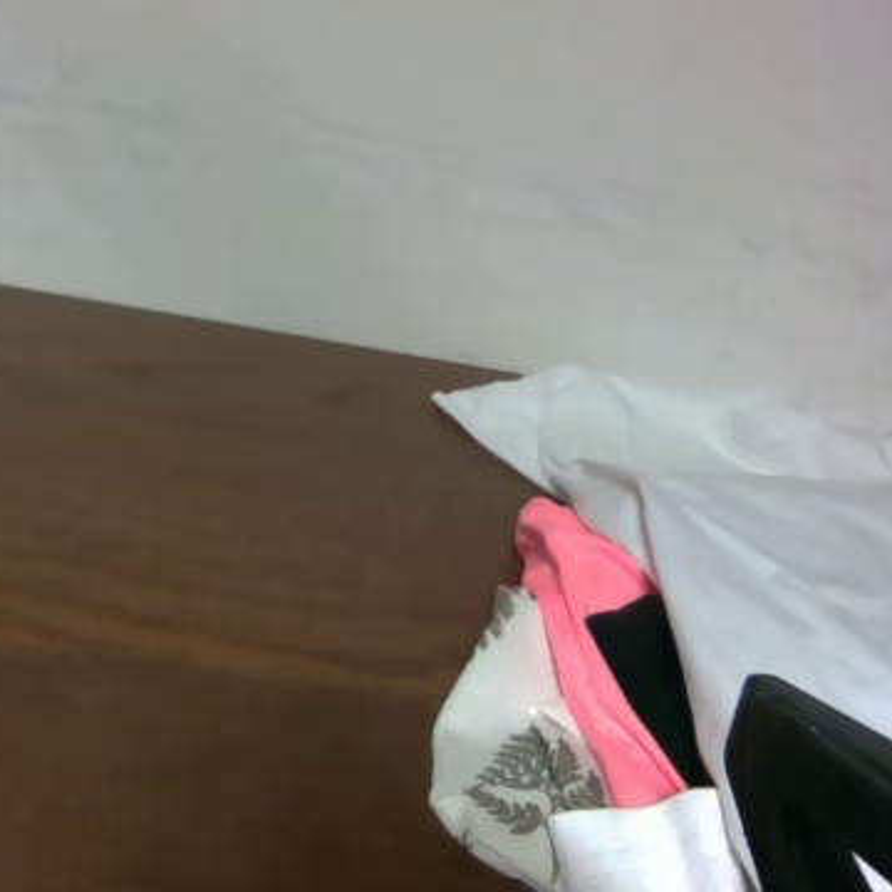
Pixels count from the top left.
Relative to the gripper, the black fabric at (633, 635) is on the right.
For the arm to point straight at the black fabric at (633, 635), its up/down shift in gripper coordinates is 137 mm down.
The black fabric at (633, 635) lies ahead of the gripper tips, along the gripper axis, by 195 mm.
